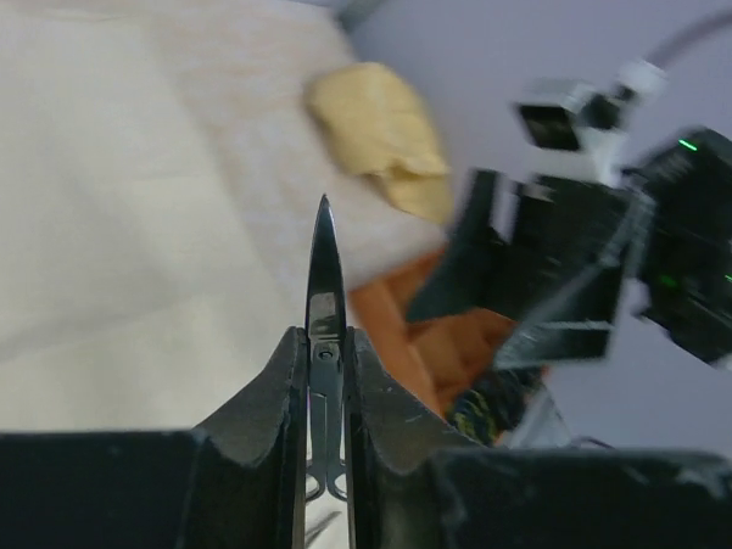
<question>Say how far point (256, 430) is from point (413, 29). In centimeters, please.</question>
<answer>94.7</answer>
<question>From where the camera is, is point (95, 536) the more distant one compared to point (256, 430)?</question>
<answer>no</answer>
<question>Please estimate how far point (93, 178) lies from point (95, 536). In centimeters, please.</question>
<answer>49.4</answer>
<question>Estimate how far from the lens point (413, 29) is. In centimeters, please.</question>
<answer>90.9</answer>
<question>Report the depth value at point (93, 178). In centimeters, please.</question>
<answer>45.4</answer>
